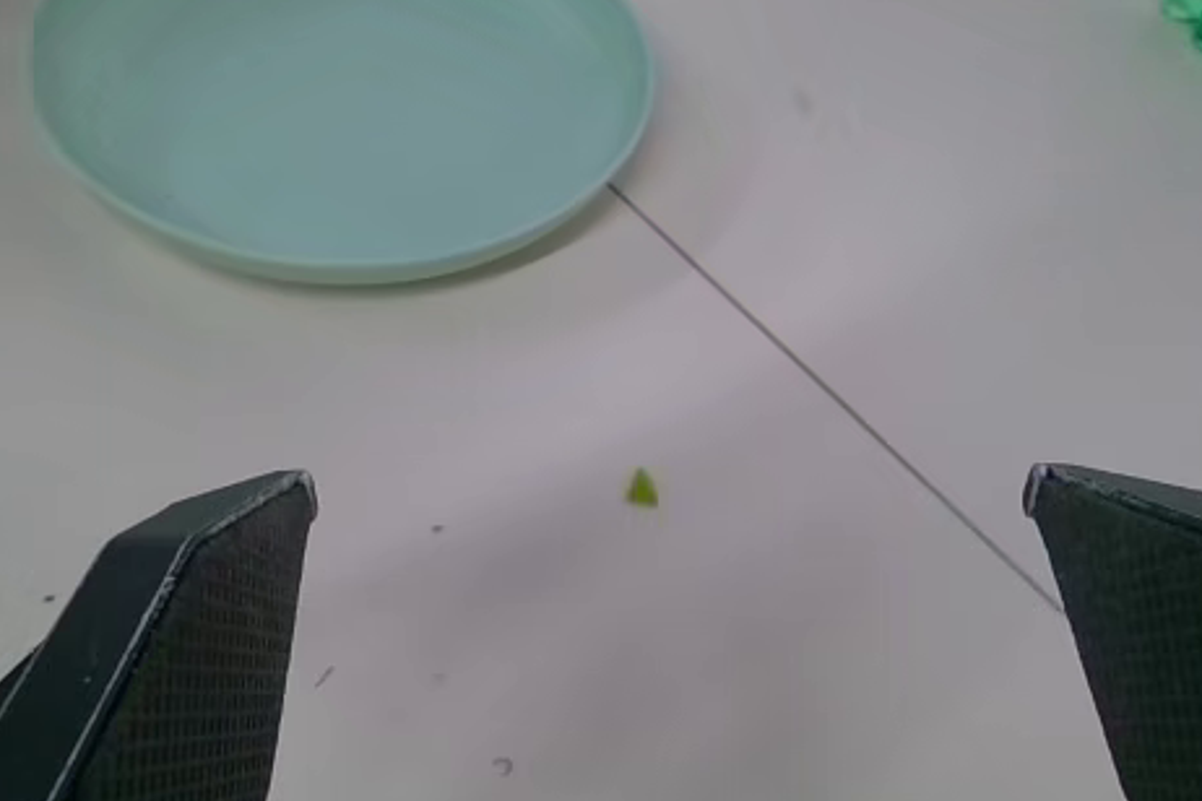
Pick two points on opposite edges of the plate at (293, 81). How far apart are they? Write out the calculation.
Real size ~ 20.3 cm
Edges: (32, 81), (651, 81)
Apparent size = 651 - 32 = 619 px
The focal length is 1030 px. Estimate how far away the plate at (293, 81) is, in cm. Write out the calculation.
Depth = focal length * real size / apparent size = 1030 * 20.3 / 619 = 33.8 cm
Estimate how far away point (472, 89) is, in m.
0.361
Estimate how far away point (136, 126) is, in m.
0.328
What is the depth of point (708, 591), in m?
0.265
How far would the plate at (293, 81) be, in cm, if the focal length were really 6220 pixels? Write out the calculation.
Depth = focal length * real size / apparent size = 6220 * 20.3 / 619 = 204.0 cm
